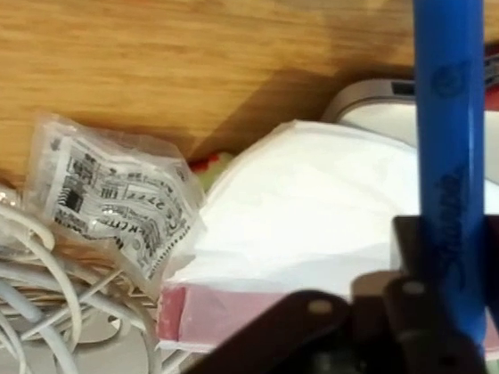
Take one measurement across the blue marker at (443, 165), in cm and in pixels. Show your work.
True size: about 1.6 cm
Endpoints: (418, 166), (484, 164)
Size in pixels = sqrt((484 - 418)^2 + (166 - 164)^2) = 66 px
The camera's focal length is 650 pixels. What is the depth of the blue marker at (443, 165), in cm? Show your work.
Depth = focal length * true size / size in pixels = 650 * 1.6 / 66 = 15.8 cm
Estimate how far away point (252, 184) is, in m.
0.22
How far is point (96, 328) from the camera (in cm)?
33.8
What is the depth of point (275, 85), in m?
0.20
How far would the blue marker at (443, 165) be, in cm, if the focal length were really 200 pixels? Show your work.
Depth = focal length * true size / size in pixels = 200 * 1.6 / 66 = 4.8 cm
